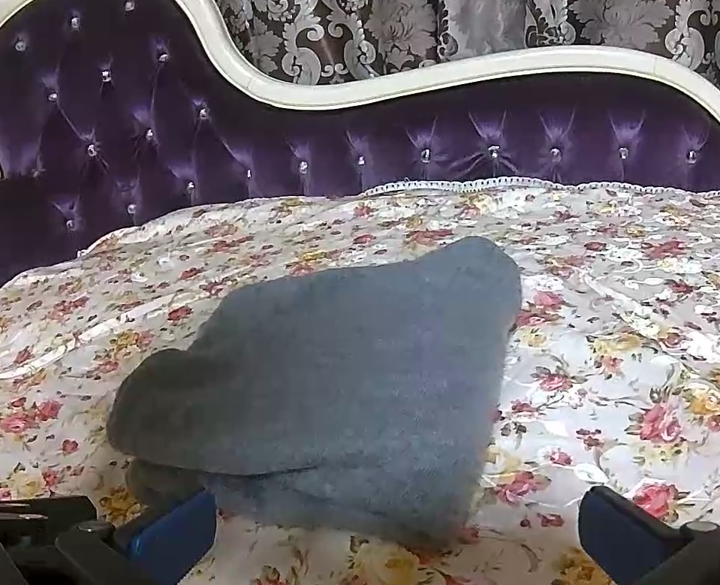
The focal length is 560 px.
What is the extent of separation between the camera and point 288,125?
31.95 inches

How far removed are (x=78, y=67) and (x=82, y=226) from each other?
0.258 metres

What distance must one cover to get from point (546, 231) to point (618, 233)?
0.241 feet

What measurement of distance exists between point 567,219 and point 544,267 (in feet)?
0.514

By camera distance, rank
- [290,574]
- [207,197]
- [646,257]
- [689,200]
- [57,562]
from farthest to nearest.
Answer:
[207,197], [689,200], [646,257], [290,574], [57,562]

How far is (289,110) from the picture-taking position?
81.1cm

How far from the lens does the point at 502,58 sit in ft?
2.321

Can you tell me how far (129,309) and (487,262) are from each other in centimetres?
33.1

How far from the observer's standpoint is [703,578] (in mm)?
62

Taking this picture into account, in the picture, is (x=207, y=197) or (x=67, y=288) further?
(x=207, y=197)

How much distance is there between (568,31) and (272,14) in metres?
0.432

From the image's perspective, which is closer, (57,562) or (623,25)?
(57,562)

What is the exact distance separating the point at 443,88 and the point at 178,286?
17.44 inches

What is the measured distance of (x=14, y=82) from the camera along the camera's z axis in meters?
0.728

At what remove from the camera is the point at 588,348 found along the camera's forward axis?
1.029 feet

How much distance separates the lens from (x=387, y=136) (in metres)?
0.768

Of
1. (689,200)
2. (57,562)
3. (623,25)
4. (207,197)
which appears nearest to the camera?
(57,562)

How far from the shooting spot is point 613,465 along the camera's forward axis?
0.236 metres

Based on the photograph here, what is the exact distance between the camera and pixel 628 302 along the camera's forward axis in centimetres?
39.1

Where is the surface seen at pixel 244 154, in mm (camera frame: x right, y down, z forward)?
(-176, -212, 827)

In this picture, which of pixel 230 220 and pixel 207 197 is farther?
pixel 207 197

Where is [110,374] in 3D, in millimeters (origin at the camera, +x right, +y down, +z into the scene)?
(-199, 60, 414)

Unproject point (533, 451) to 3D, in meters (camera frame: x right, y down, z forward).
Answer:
(0.084, 0.076, 0.256)
